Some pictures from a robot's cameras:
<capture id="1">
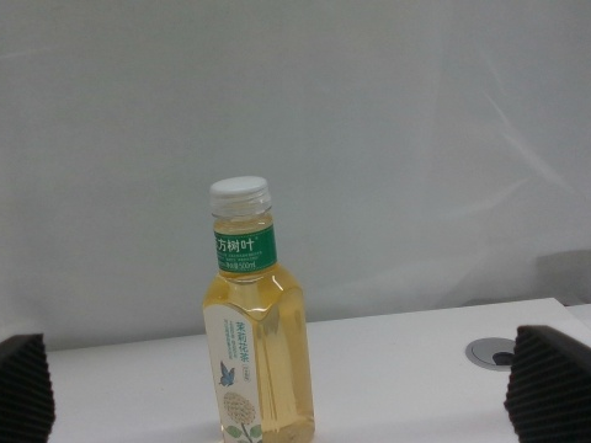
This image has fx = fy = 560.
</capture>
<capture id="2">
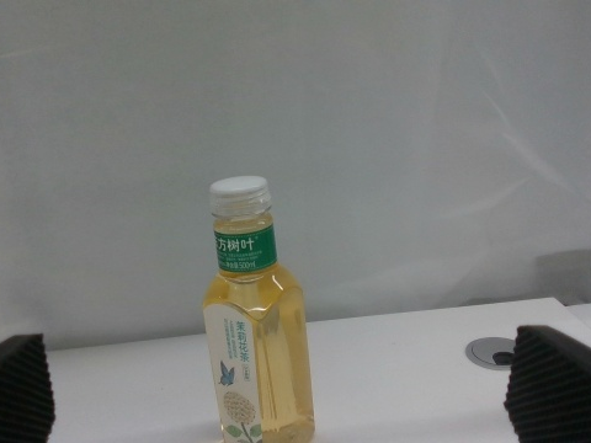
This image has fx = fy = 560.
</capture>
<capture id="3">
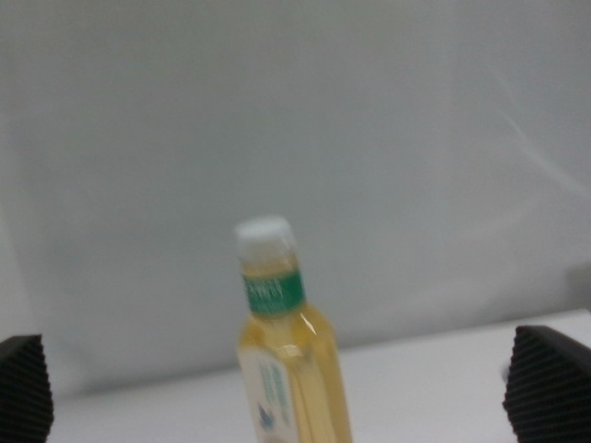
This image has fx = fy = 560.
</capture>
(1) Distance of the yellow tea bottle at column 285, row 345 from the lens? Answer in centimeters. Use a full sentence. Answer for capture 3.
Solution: The yellow tea bottle at column 285, row 345 lies at roughly 36.3 cm from the camera.
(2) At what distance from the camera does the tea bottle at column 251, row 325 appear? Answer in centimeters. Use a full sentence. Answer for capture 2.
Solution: The distance between the lens and the tea bottle at column 251, row 325 is 35.2 cm.
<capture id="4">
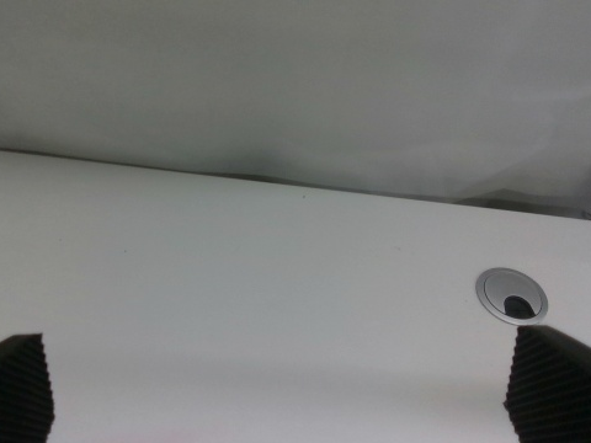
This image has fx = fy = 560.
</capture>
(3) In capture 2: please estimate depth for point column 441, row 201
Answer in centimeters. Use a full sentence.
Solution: Point column 441, row 201 is at a depth of 61.5 cm.
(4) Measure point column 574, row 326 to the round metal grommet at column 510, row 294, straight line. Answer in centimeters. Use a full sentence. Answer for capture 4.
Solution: Going straight from point column 574, row 326 to the round metal grommet at column 510, row 294 covers 5.0 cm.
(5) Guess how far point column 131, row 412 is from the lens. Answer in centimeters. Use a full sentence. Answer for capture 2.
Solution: The range from the camera to point column 131, row 412 is 47.8 cm.
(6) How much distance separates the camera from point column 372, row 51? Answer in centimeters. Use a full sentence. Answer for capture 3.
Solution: From where the picture was taken, point column 372, row 51 is about 54.6 cm away.
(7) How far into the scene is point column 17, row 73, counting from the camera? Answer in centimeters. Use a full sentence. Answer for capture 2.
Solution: In camera coordinates, point column 17, row 73 has a depth of 51.6 cm.
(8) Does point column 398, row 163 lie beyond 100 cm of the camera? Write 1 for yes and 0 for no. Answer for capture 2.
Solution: 0
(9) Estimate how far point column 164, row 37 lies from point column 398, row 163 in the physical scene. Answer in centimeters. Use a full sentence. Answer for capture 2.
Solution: The 3D distance between point column 398, row 163 and point column 164, row 37 comes to 26.7 cm.
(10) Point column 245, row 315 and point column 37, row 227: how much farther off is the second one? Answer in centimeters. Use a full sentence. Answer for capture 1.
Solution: Point column 37, row 227 sits deeper in the scene than point column 245, row 315, by 21.2 cm.
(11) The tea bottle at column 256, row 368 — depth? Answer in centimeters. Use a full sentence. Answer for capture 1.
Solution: The distance from the camera to the tea bottle at column 256, row 368 is 36.2 cm.
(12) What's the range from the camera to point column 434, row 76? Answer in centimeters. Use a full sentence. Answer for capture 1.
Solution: From the lens, point column 434, row 76 is about 56.7 cm away.
